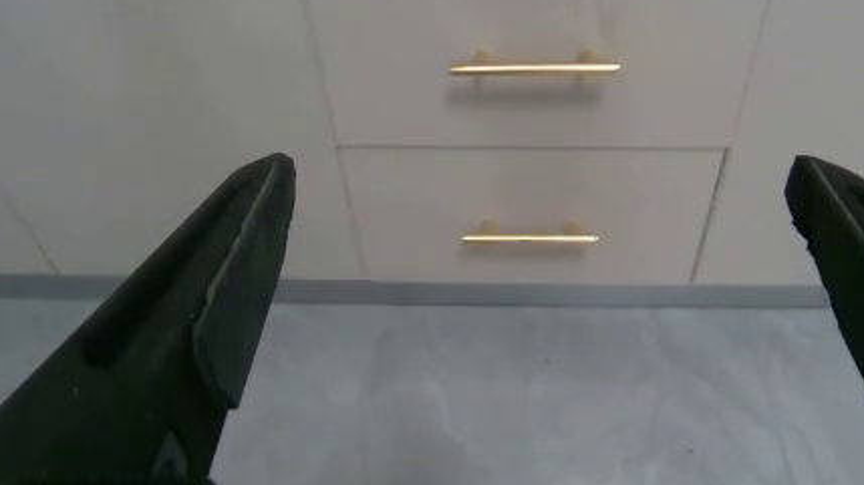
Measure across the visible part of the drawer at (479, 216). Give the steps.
Actual size ≈ 42.2 cm
Edge pixels: (355, 216), (705, 216)
Size in pixels = 705 − 355 = 350 px
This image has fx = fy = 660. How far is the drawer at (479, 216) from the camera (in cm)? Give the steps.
Distance = focal length × actual size ÷ size in pixels = 660 × 42.2 ÷ 350 = 79.6 cm
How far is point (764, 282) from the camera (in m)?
0.886
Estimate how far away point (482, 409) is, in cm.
85.8
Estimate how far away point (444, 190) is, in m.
0.764
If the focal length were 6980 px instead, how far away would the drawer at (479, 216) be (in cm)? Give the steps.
Distance = focal length × actual size ÷ size in pixels = 6980 × 42.2 ÷ 350 = 841.6 cm
